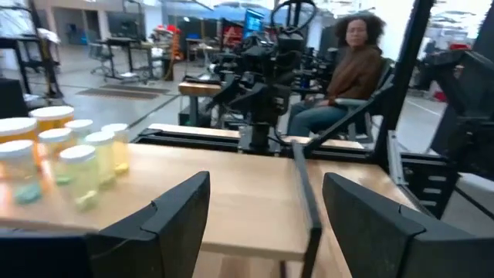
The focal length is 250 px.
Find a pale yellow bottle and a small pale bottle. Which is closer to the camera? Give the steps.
Pale yellow bottle: at (98, 139), depth ≈ 27.4 cm
Small pale bottle: at (78, 157), depth ≈ 23.9 cm
Comparison: 23.9 < 27.4
Closer: small pale bottle
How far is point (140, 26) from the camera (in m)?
4.783
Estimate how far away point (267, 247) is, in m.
0.227
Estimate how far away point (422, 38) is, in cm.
60.8
